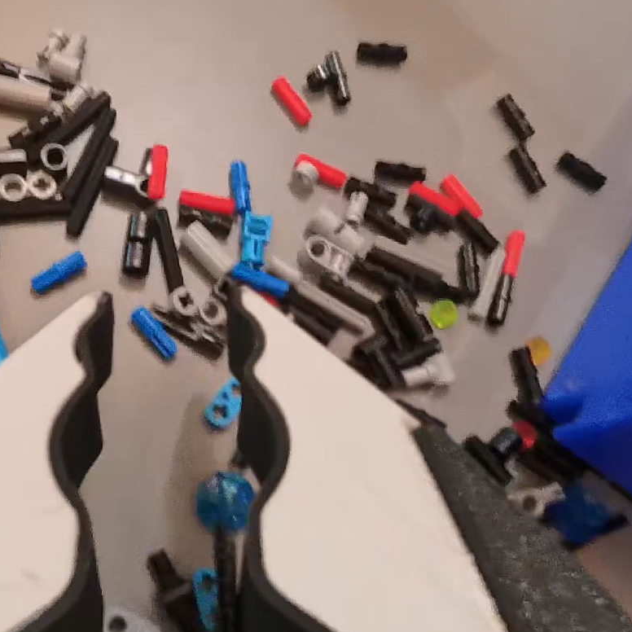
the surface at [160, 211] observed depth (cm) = 18.3
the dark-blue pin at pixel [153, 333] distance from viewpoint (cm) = 17.2
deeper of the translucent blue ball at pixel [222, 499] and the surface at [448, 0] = surface at [448, 0]
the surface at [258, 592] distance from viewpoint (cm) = 6.9
